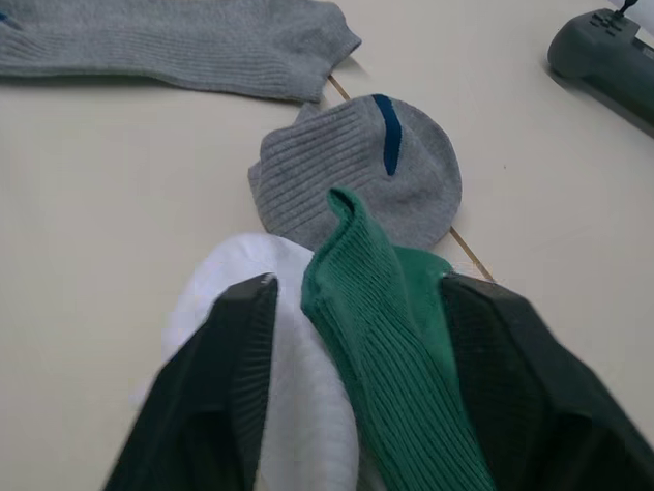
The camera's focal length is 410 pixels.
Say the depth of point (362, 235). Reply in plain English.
0.114 metres from the camera.
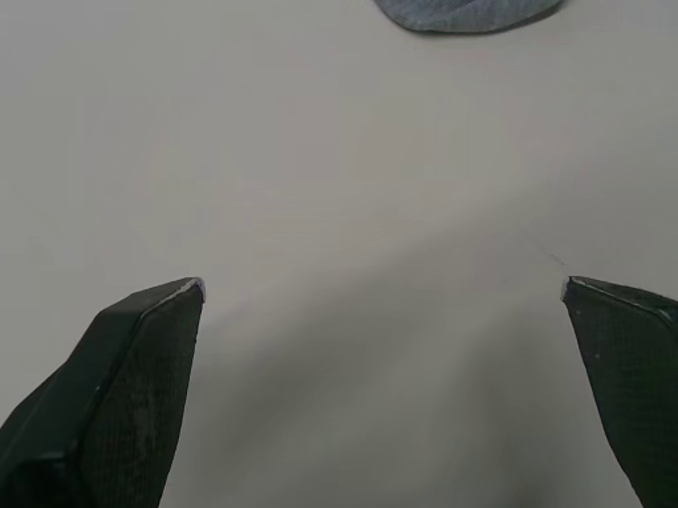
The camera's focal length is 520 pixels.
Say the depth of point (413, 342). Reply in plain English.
0.131 metres from the camera.
